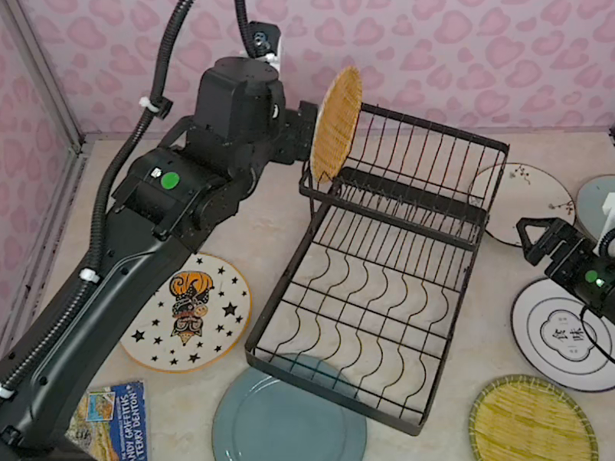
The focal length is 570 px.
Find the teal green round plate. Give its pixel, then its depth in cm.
(303, 456), 81.4 cm
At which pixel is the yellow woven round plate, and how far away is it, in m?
(535, 443), 0.823 m
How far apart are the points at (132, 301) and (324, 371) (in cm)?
49.5
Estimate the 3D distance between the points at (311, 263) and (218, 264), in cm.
16.3
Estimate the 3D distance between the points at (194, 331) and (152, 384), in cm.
10.1
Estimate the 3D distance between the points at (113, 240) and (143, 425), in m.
0.491
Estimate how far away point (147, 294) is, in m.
0.466
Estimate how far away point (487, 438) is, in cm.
82.5
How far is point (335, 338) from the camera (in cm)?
91.3
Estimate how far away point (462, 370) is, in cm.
89.9
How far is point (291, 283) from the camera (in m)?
0.971
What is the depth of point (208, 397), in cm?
88.0
